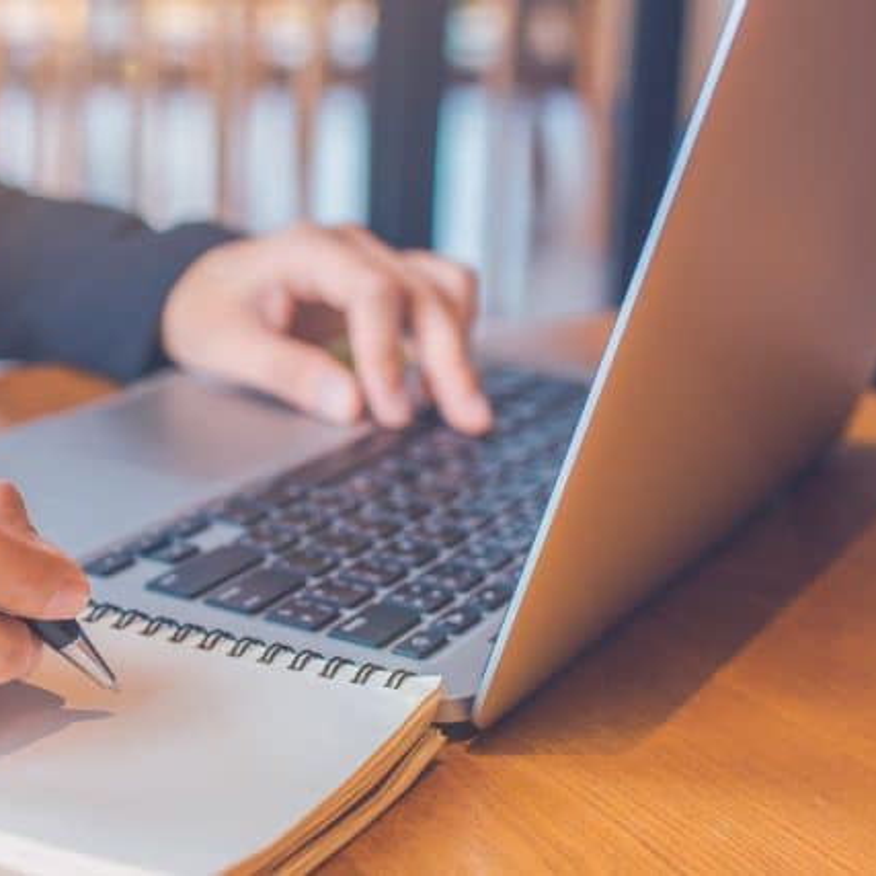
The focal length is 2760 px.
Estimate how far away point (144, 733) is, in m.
0.590
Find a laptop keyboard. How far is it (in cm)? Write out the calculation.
Location: (382, 528)
Edge pixels: (91, 575), (567, 452)
Span in pixels = √((567 - 91)² + (575 - 452)²) = 492 px
True span ≈ 12.8 cm
Depth = focal length × true span / span in pixels = 2760 × 12.8 / 492 = 71.8 cm
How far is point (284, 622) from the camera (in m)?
0.646
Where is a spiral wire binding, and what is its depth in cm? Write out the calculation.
Location: (243, 645)
Edge pixels: (87, 612), (407, 680)
Span in pixels = √((407 - 87)² + (680 - 612)²) = 327 px
True span ≈ 7.5 cm
Depth = focal length × true span / span in pixels = 2760 × 7.5 / 327 = 63.3 cm
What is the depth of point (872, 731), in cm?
63.7
